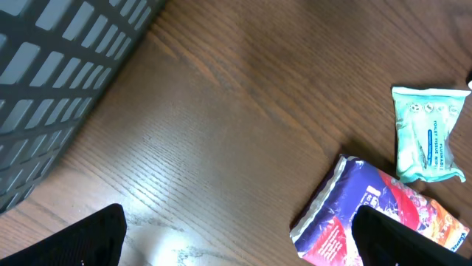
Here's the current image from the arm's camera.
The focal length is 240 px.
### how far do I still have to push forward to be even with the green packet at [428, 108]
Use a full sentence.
Ignoring sideways offset, the green packet at [428, 108] is ahead of the fingertips along the approach axis by 205 millimeters.

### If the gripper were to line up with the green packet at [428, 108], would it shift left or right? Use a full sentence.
The side of the gripper that the green packet at [428, 108] is on is the right.

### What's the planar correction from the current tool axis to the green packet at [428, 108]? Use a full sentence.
The sideways and vertical offset from the gripper's axis to the green packet at [428, 108] is 235 millimeters to the right and 28 millimeters down.

